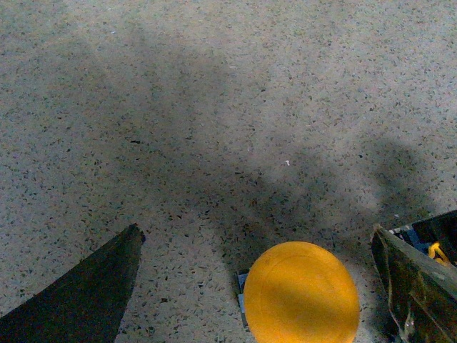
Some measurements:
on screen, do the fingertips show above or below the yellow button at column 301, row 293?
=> The fingertips appear above the yellow button at column 301, row 293 in the picture.
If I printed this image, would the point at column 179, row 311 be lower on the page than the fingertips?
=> Yes.
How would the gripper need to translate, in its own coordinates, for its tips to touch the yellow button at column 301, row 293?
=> Shift 0.013 meters right, 0.005 meters down and 0.021 meters back.
